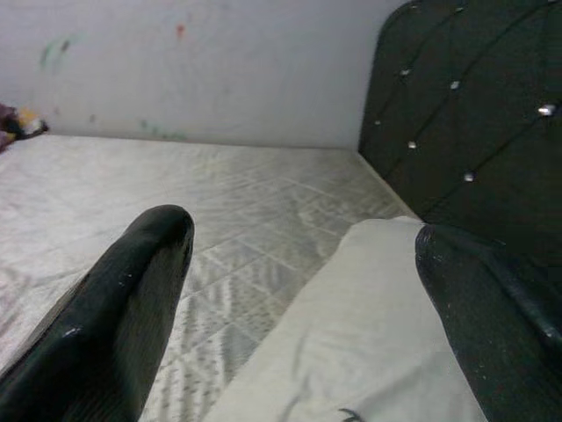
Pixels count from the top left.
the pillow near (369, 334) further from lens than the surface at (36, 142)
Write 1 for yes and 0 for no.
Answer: 0
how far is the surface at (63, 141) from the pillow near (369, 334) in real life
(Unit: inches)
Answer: approx. 49.8 inches
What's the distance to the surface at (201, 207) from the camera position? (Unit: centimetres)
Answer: approx. 91.8 centimetres
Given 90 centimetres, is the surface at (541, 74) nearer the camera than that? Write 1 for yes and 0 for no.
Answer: 1
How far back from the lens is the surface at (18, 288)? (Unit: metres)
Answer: approx. 0.609 metres
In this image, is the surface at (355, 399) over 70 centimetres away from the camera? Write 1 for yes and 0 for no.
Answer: 0
